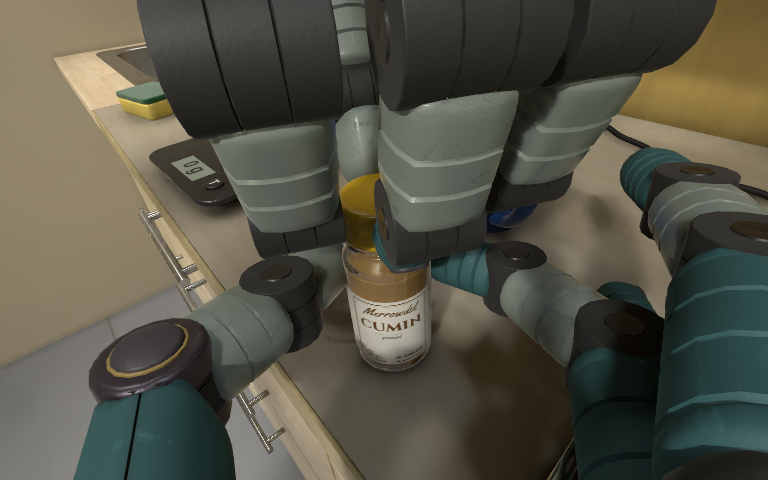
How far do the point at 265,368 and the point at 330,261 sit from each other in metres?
0.055

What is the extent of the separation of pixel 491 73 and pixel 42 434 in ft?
5.042

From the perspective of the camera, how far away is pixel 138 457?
9.0cm

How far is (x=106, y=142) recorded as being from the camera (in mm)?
1215

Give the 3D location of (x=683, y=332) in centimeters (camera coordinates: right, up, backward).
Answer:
(6.0, -1.9, -7.9)

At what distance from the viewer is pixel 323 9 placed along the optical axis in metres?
0.061

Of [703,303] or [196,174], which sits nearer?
[703,303]

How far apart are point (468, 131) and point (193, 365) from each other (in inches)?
4.14

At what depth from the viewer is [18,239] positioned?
1.180m

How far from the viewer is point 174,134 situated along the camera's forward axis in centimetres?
53.2

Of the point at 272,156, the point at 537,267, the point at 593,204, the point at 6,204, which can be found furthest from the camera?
the point at 6,204

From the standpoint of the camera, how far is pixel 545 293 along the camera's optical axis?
147 mm

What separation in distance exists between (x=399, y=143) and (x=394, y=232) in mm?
27

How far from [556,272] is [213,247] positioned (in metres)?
0.264

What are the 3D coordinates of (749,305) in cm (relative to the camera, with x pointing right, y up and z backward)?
(6.9, -1.2, -7.4)

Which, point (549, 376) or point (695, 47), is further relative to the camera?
point (695, 47)

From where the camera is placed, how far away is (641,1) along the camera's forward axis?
7.1cm

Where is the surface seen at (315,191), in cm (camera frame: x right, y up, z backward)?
(-1.6, 1.2, -9.3)

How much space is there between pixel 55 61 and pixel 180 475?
138.3 cm

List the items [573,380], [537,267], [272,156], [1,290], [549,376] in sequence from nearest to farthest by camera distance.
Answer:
1. [272,156]
2. [573,380]
3. [537,267]
4. [549,376]
5. [1,290]

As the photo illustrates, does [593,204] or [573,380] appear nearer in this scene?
[573,380]

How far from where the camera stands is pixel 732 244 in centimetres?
9.5

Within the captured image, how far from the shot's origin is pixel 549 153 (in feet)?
0.342
